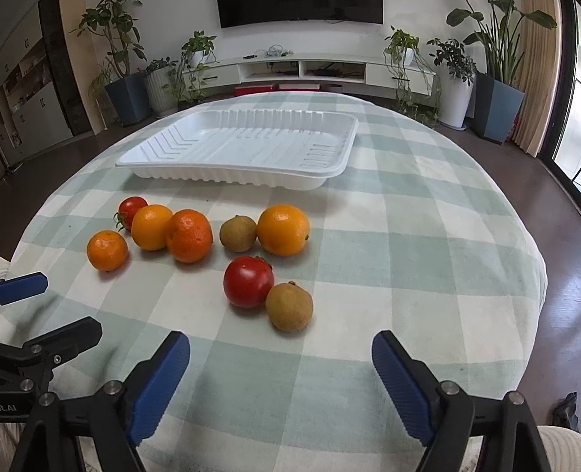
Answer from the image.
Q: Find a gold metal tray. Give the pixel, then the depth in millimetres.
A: Not in view.
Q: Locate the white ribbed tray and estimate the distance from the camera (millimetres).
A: column 235, row 172, 234 mm
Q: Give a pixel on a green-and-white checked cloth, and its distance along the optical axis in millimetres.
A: column 408, row 240, 191 mm
